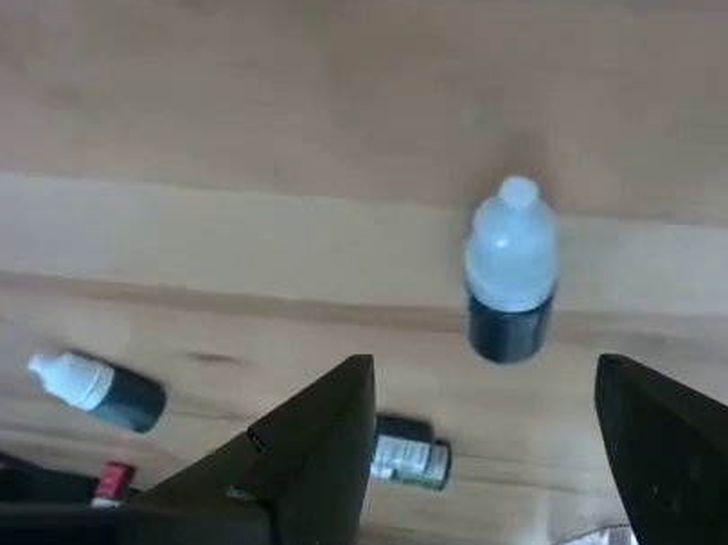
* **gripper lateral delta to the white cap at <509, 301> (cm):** right: 0.2
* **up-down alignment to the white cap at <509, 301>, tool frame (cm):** up: 1.5
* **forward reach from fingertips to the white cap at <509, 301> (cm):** 0.6
